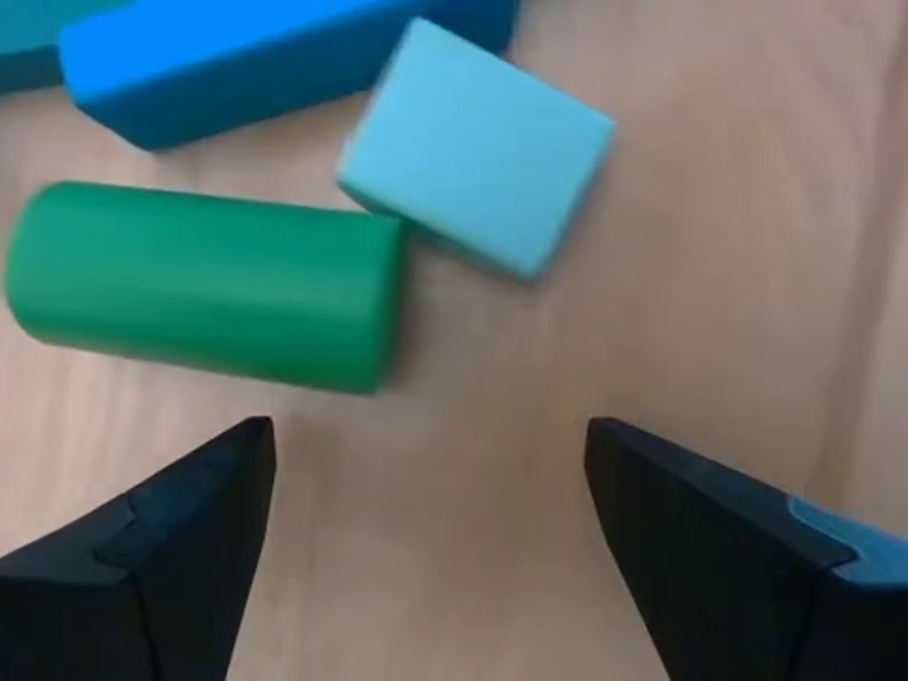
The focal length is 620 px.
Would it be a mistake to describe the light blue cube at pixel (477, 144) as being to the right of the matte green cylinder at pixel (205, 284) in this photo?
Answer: No
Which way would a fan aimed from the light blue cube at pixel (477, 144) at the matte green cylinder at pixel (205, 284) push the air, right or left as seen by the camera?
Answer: Left
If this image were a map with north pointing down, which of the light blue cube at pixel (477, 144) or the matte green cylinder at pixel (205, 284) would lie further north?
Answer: The matte green cylinder
